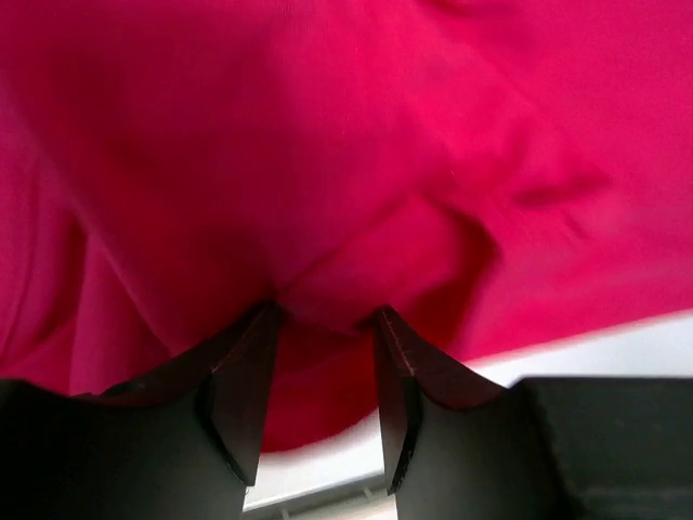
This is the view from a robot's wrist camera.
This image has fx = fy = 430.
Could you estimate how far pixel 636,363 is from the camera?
29 cm.

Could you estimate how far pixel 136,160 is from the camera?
11 cm.

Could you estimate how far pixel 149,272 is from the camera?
12 cm.

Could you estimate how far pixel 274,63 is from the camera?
10 cm.

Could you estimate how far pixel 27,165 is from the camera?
10 cm.

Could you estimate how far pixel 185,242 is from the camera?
12 cm.

